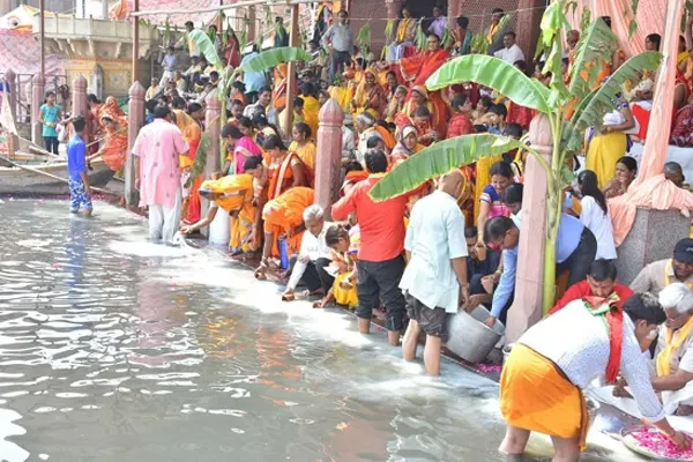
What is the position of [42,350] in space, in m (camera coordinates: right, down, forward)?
(-2.46, 0.96, 7.23)

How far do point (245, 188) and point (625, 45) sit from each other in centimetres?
514

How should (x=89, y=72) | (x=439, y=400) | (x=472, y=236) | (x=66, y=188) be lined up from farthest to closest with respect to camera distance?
(x=89, y=72)
(x=66, y=188)
(x=472, y=236)
(x=439, y=400)

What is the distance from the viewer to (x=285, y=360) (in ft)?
23.7

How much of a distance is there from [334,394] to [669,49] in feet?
13.0

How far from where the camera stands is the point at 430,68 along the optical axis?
43.1 feet

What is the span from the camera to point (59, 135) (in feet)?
65.3

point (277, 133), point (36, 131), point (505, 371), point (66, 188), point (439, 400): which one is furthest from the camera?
point (36, 131)

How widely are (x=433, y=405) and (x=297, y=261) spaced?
3264 millimetres

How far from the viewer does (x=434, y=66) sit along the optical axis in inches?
519

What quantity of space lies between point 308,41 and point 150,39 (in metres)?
8.47

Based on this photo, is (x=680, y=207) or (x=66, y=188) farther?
(x=66, y=188)

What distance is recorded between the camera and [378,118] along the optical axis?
1364 cm

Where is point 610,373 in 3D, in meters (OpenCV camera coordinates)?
(1.39, 0.75, 4.72)

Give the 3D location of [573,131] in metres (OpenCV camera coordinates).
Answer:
(1.76, -0.77, 6.93)

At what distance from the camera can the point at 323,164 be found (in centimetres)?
996

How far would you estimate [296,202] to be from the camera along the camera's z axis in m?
10.1

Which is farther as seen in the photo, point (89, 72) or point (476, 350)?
point (89, 72)

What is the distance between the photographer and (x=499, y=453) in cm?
549

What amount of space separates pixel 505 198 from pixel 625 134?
2.53 metres

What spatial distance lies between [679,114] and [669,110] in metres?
2.38

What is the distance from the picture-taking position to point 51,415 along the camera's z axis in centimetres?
587
